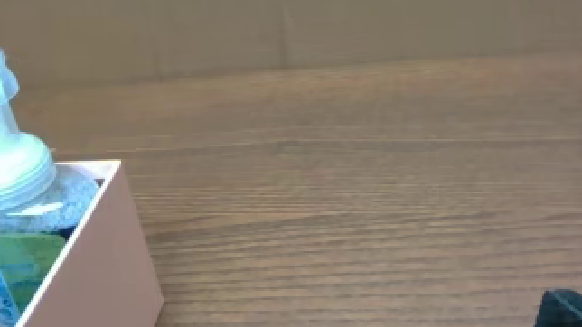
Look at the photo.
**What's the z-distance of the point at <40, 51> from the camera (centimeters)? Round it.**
65

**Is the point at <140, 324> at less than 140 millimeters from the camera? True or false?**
false

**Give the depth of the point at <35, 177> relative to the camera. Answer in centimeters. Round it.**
28

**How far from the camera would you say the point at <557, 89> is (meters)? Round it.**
0.53

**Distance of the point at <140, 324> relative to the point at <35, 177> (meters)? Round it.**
0.10

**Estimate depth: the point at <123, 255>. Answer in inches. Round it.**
12

